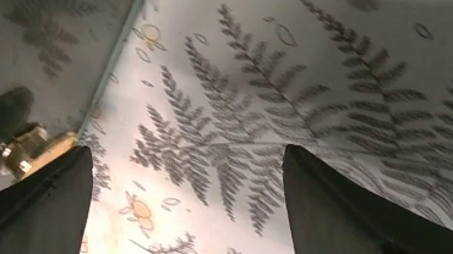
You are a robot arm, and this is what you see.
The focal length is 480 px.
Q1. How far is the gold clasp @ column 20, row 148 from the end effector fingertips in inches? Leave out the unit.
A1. 2.5

